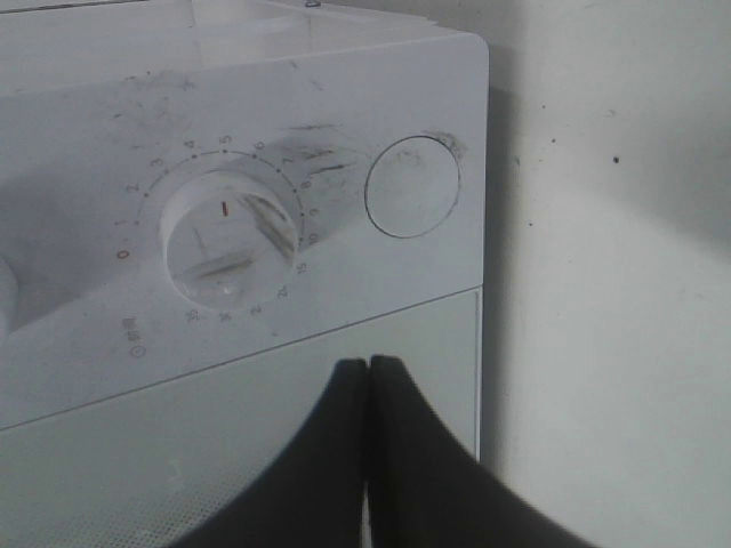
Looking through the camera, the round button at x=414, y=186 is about 190 mm away.
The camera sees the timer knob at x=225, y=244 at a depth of 155 mm.
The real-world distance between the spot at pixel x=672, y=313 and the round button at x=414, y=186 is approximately 85 mm.
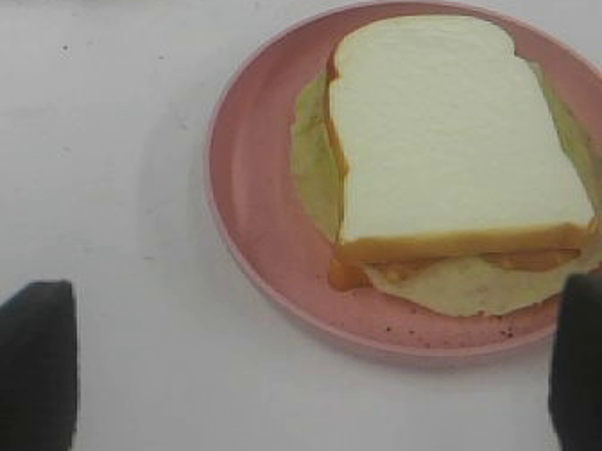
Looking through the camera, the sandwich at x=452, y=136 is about 400 mm away.
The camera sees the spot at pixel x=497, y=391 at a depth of 386 mm.
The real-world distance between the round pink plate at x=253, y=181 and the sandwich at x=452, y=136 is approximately 102 mm.
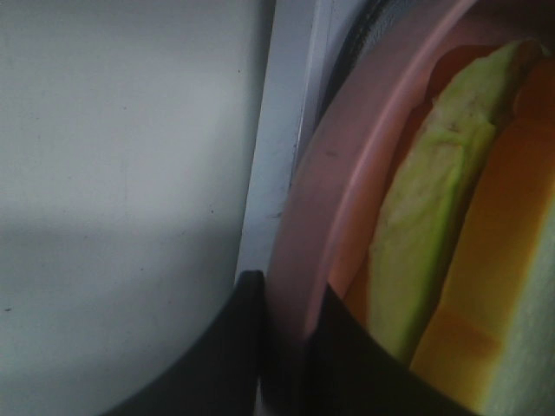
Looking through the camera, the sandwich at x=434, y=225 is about 134 mm away.
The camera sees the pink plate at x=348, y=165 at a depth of 84 mm.
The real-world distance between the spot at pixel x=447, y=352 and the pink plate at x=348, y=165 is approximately 76 mm.
